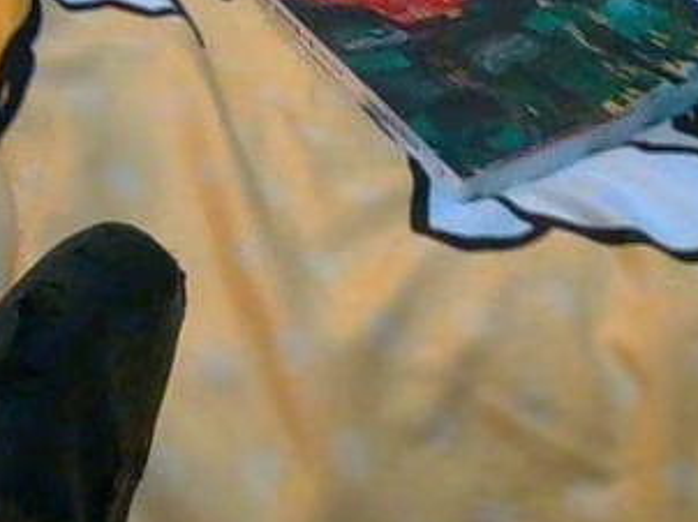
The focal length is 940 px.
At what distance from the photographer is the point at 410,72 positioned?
33.3 cm

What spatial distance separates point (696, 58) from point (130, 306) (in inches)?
11.47

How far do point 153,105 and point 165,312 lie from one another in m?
0.185

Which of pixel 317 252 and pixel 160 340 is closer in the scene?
pixel 160 340

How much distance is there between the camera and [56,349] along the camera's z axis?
0.249 ft

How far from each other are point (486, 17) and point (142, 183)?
6.43 inches

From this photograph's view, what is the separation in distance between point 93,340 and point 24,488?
16mm

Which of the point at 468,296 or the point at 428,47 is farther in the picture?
the point at 428,47

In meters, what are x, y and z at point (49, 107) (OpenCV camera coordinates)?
(-0.081, -0.042, 0.261)

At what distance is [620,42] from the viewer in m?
0.340

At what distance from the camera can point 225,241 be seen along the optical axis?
25.4 centimetres

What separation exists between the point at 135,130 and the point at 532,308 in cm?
12.0

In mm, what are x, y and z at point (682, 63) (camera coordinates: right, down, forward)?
(120, -71, 329)

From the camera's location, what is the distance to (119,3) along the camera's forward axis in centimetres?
30.9

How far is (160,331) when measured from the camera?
97mm

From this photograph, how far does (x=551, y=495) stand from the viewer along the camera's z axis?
24.0 centimetres

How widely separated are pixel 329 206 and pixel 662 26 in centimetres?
16.4

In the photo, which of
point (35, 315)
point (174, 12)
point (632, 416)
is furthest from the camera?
point (174, 12)

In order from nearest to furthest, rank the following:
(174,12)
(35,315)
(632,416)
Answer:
(35,315), (632,416), (174,12)

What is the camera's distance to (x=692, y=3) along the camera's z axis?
13.99 inches

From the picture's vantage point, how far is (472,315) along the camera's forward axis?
0.250m

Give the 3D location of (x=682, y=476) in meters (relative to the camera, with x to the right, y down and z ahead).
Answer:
(0.086, 0.056, 0.241)

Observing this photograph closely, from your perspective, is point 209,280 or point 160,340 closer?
point 160,340
